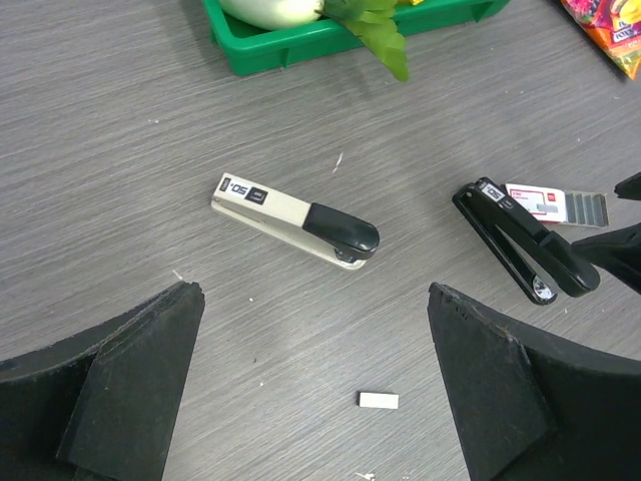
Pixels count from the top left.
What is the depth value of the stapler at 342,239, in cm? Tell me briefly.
The depth is 32.0cm.
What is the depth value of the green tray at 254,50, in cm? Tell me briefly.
The depth is 33.5cm.
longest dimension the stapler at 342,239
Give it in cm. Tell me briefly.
14.2cm.
